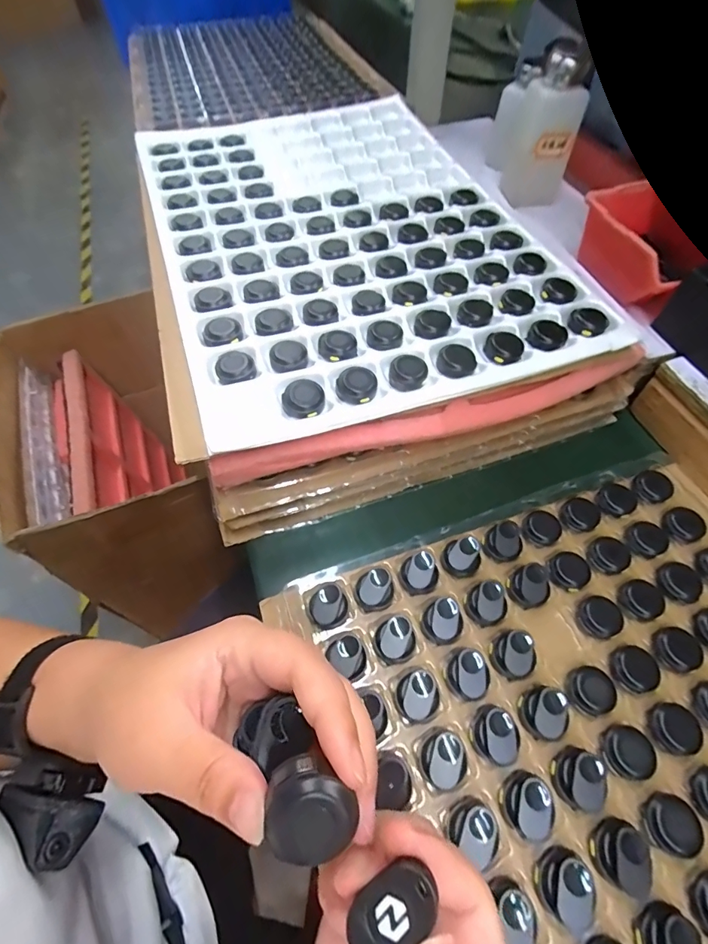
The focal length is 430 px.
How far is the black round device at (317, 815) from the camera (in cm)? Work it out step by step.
Opposite edges: (313, 747), (313, 868)
Real span ≈ 3.9 cm
Apparent span = 868 - 747 = 121 px
Distance = focal length × real span / apparent span = 430 × 3.9 / 121 = 13.9 cm
